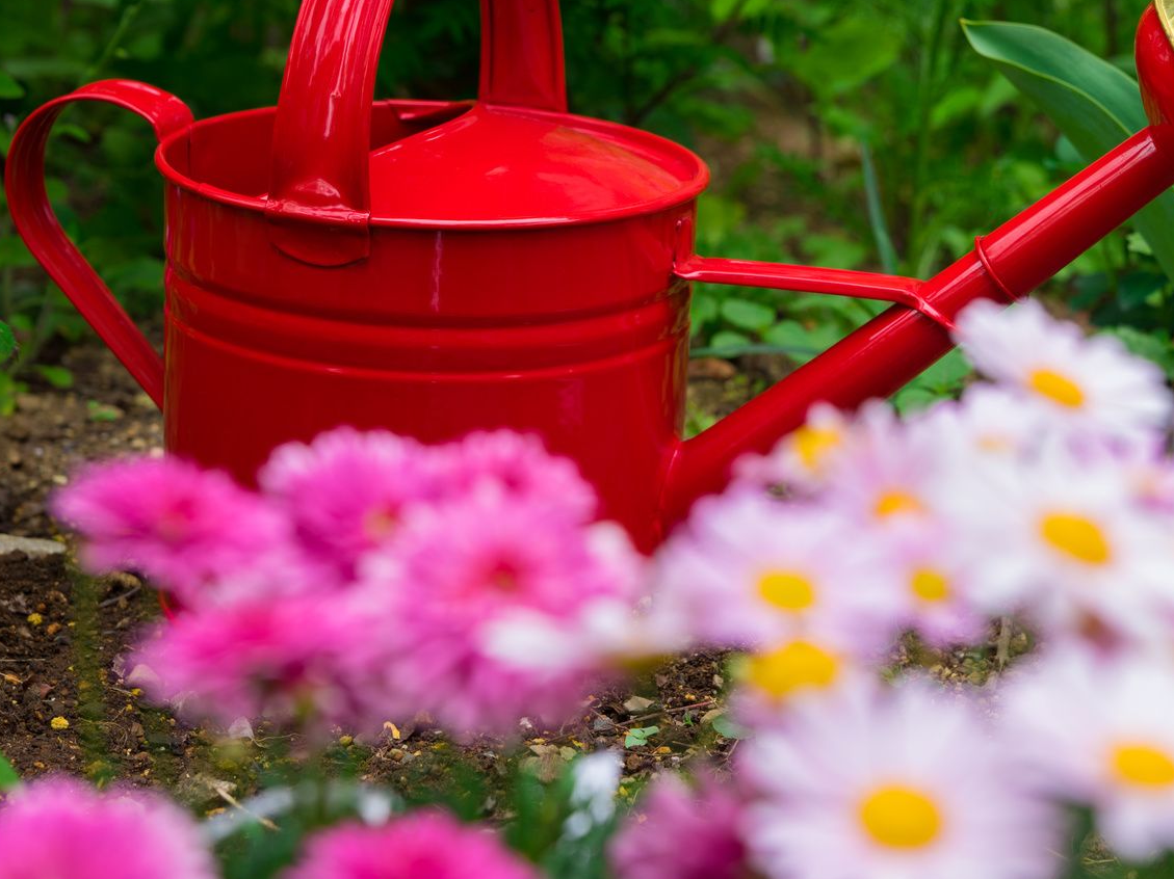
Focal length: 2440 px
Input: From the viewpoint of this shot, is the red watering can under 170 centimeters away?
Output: Yep.
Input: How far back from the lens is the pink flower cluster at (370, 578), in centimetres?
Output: 47.3
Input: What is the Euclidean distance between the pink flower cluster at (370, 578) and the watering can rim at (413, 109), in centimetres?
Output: 38.2
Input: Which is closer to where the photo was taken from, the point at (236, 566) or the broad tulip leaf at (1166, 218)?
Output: point at (236, 566)
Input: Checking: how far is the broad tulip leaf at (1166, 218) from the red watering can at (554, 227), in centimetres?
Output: 21.9
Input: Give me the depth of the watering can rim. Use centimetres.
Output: 83.0
